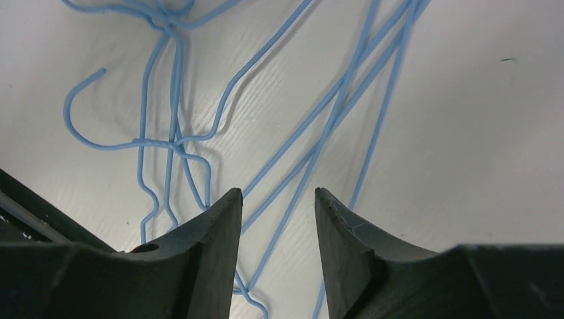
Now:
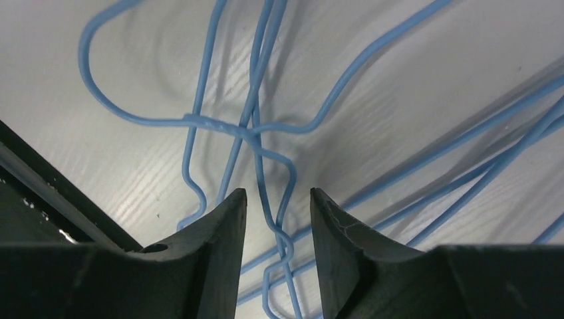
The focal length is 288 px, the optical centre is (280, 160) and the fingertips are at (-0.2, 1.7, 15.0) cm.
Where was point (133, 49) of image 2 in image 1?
[99, 108]
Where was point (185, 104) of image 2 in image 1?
[135, 135]
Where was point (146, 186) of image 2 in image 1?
[116, 200]
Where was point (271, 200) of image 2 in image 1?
[200, 193]
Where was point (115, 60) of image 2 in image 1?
[88, 115]
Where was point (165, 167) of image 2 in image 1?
[128, 183]
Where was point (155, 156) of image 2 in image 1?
[120, 176]
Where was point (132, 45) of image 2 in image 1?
[97, 106]
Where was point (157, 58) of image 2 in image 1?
[115, 111]
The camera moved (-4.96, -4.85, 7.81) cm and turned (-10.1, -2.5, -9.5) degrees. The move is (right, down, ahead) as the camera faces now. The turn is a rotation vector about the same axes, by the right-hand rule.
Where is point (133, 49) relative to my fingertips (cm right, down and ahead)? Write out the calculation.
In image 1: (99, 108)
Lens distortion: small
With the camera's turn undone = (99, 108) rotated by (10.1, 2.5, 9.5) degrees = (122, 26)
Shift in y = 26 - 49 = -23 px
Pixels from centre = 26 - 160 = -134 px
Depth = (focal length * move down - pixels from centre * move ahead) / shift = (288 * (-4.85) - (-134) * 7.81) / (-23) = (-1396.8 - (-1046.54)) / (-23) = -350.26 / (-23) = 15.2 cm
Right of the camera = (x - centre x) * depth / focal length = (133 - 280) * 15.2 / 288 = -7.8 cm
Down from the camera = (y - centre y) * depth / focal length = (49 - 160) * 15.2 / 288 = -5.9 cm
Offset = (right, down, depth) - fingertips = (-7.8, -5.9, 15.2) - (-0.2, 1.7, 15.0) = (-7.6, -7.6, 0.2) cm
Would the fingertips close on that exact spot? no
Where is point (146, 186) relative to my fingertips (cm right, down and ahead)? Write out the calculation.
In image 1: (116, 200)
Lens distortion: small
With the camera's turn undone = (116, 200) rotated by (10.1, 2.5, 9.5) degrees = (132, 123)
Shift in y = 123 - 186 = -63 px
Pixels from centre = 123 - 160 = -37 px
Depth = (focal length * move down - pixels from centre * move ahead) / shift = (288 * (-4.85) - (-37) * 7.81) / (-63) = (-1396.8 - (-288.97)) / (-63) = -1107.83 / (-63) = 17.6 cm
Right of the camera = (x - centre x) * depth / focal length = (146 - 280) * 17.6 / 288 = -8.2 cm
Down from the camera = (y - centre y) * depth / focal length = (186 - 160) * 17.6 / 288 = 1.6 cm
Offset = (right, down, depth) - fingertips = (-8.2, 1.6, 17.6) - (-0.2, 1.7, 15.0) = (-8.0, -0.1, 2.6) cm
Would the fingertips close on that exact spot? no
